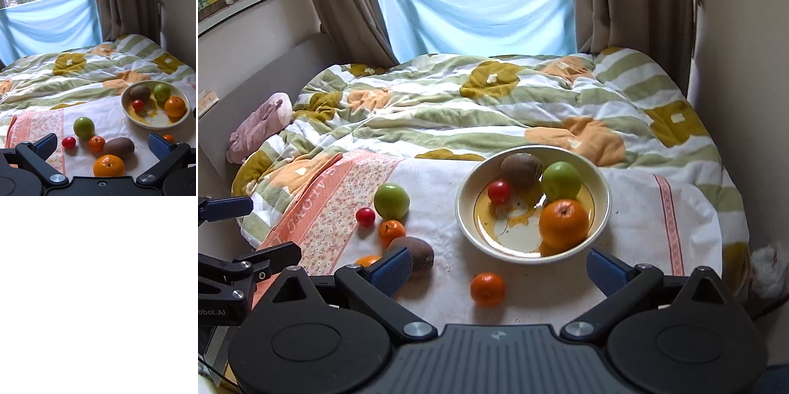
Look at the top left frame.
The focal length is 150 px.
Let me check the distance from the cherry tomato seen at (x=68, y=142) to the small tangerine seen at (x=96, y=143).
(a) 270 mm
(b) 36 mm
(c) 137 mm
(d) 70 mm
d
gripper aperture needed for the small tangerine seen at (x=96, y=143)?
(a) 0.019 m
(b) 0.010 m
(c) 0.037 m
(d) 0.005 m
c
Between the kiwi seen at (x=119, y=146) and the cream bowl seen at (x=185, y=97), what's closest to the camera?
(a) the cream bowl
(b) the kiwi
b
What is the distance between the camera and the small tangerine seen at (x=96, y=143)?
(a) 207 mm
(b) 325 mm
b
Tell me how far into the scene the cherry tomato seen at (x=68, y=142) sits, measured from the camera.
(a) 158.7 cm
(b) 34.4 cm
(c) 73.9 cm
b
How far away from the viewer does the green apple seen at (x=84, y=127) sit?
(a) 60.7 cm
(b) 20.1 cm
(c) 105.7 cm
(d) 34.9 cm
d
